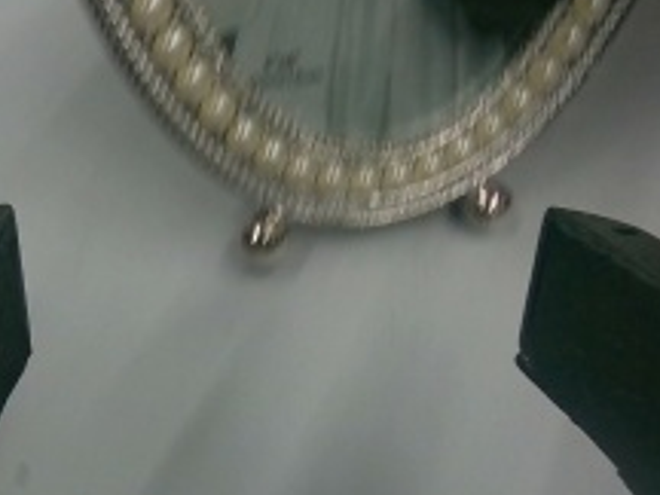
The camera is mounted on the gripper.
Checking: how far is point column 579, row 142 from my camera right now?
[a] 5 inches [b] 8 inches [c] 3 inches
b

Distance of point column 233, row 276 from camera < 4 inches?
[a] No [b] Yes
a

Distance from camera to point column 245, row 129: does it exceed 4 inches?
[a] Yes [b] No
a

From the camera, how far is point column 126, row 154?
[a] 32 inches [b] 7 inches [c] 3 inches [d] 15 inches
b

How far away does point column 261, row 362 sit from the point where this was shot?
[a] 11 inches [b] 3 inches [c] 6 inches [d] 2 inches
c

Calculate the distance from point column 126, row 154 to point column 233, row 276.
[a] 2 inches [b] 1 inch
a

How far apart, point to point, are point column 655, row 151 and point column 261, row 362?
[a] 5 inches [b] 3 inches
a

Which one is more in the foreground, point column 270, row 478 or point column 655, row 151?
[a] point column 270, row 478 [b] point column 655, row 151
a

